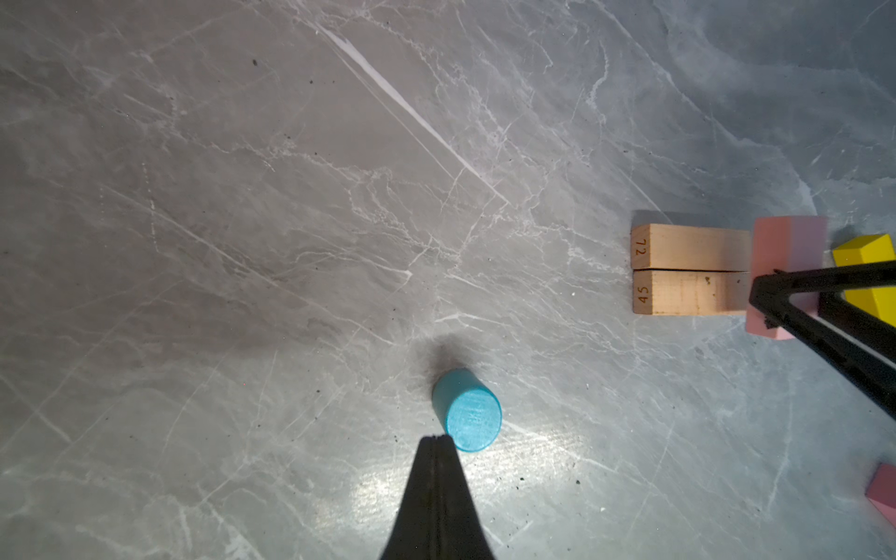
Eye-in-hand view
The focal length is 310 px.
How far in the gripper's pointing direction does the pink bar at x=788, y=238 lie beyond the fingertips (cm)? Approximately 8.7 centimeters
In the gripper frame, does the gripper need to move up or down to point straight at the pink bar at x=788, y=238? Up
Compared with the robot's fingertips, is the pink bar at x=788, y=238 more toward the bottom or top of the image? Top
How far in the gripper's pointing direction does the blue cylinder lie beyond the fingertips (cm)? Approximately 4.3 centimeters
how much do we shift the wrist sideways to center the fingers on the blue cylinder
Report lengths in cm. Right 1.4 centimeters
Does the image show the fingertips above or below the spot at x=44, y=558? Above
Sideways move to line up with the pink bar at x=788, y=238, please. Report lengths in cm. Right 18.2 centimeters
